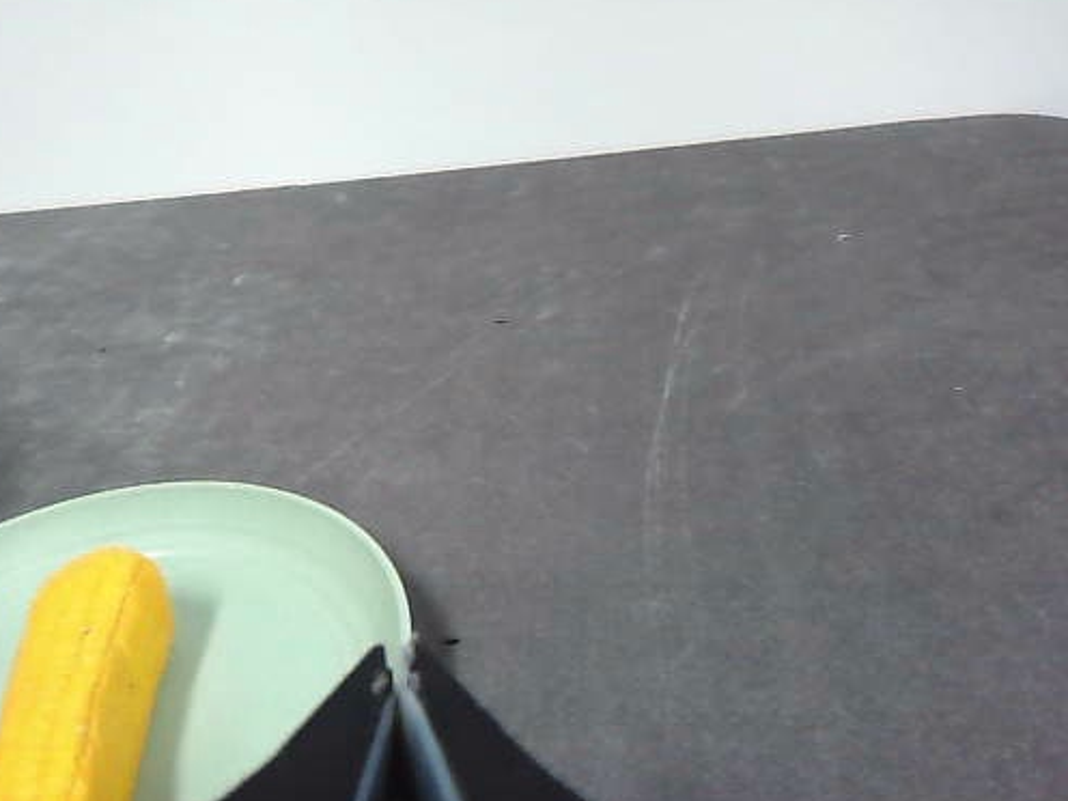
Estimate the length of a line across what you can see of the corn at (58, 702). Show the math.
Physical size ≈ 4.0 cm
Endpoints: (6, 691), (148, 722)
Size in the image = √((148 - 6)² + (722 - 691)²) = 145 px
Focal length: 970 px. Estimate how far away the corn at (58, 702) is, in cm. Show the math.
Depth = focal length · physical size / size in the image = 970 · 4.0 / 145 = 26.8 cm
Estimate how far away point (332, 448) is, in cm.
42.3
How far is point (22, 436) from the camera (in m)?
0.472
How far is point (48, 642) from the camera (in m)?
0.278
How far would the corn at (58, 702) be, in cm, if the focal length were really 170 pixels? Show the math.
Depth = focal length · physical size / size in the image = 170 · 4.0 / 145 = 4.7 cm
